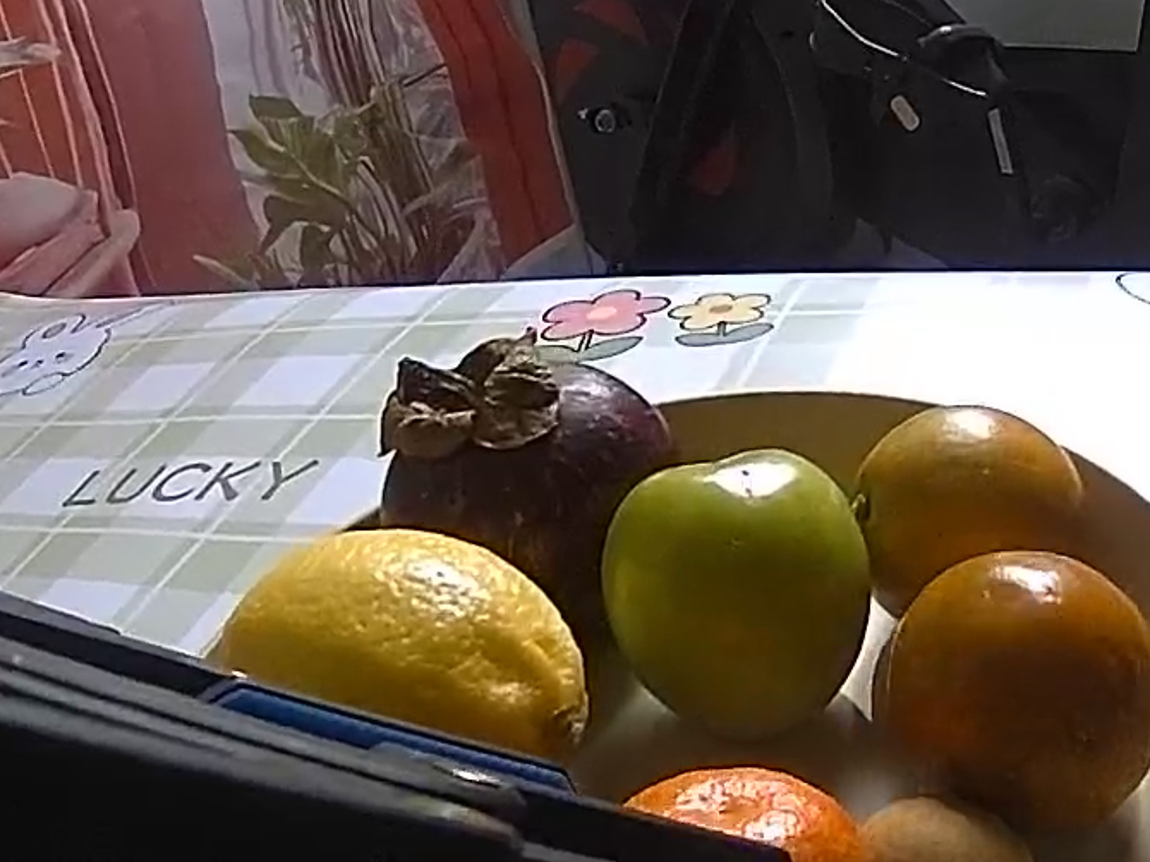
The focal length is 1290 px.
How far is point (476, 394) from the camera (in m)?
0.228
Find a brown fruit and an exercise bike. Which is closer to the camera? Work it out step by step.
Brown fruit: pixel (1027, 668), depth ≈ 16.9 cm
Exercise bike: pixel (769, 95), depth ≈ 105.7 cm
Comparison: 16.9 < 105.7
Answer: brown fruit
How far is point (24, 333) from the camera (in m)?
0.498
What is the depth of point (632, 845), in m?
0.096
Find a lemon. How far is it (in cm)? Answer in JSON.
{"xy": [387, 622], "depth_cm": 18.2}
